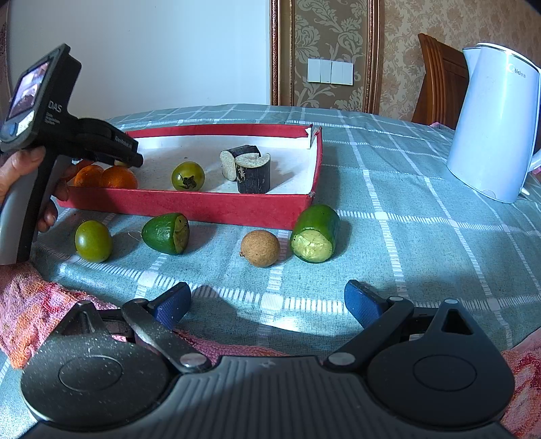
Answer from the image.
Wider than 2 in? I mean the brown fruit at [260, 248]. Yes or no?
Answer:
No.
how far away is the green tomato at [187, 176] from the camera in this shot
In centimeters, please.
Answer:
23.5 cm.
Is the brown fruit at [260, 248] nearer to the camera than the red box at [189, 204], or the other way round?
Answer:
The brown fruit.
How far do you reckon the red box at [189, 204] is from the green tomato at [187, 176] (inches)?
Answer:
1.9 in.
